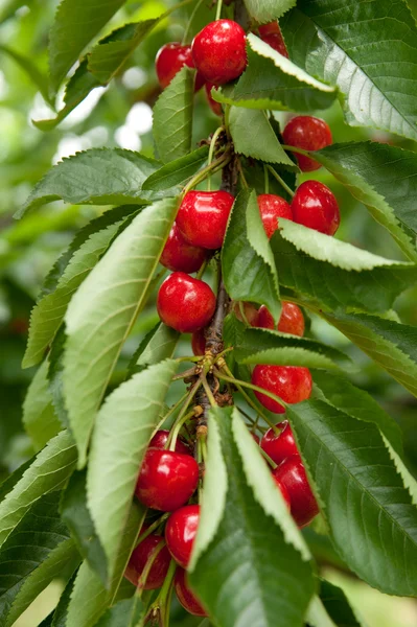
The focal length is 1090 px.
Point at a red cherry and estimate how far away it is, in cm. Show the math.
Pixel: (297, 489)
Edges: (286, 458), (308, 523)
Span in the image = √((308 - 286)² + (523 - 458)²) = 69 px
Real span ≈ 2.6 cm
Depth = focal length × real span / span in the image = 1090 × 2.6 / 69 = 41.1 cm
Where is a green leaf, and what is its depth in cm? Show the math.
Pixel: (109, 315)
Edges: (79, 467), (159, 202)
Span in the image = √((159 - 79)² + (467 - 202)²) = 277 px
Real span ≈ 9.5 cm
Depth = focal length × real span / span in the image = 1090 × 9.5 / 277 = 37.4 cm
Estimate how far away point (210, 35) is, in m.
0.448
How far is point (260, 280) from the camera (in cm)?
40.2
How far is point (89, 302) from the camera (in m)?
0.366
